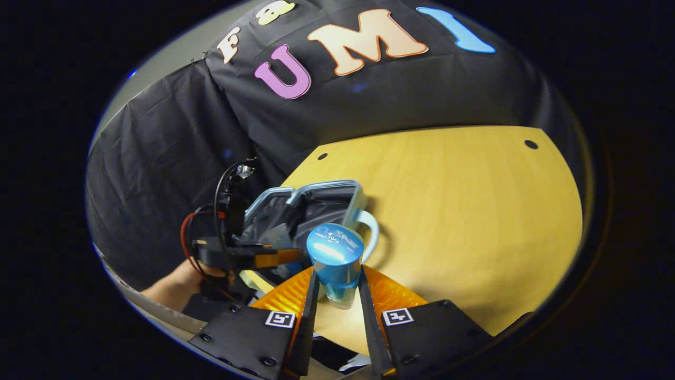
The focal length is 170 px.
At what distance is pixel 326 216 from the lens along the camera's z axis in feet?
1.57

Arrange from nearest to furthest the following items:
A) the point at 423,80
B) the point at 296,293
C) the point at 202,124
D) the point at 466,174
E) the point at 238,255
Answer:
the point at 296,293, the point at 238,255, the point at 466,174, the point at 423,80, the point at 202,124

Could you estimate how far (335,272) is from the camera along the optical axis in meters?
0.10

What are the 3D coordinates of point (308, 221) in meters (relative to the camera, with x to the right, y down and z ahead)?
(-0.087, 0.092, 0.497)

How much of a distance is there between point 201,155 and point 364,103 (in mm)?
985

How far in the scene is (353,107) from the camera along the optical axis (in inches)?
24.83

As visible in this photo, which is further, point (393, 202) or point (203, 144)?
point (203, 144)

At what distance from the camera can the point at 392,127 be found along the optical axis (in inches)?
25.52

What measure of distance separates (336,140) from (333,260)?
803 millimetres

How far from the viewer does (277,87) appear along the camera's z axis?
63.1 centimetres

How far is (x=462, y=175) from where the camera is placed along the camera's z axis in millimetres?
366

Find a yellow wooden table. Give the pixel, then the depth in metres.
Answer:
(464,211), 0.299 metres

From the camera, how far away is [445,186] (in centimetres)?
37.5

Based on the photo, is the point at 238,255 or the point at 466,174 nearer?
the point at 238,255

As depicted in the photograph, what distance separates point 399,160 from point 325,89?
45.8 cm

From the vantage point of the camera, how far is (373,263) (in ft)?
1.07

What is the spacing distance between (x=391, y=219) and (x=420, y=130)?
488 mm

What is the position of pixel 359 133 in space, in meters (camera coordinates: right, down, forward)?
(0.102, -0.319, 0.728)
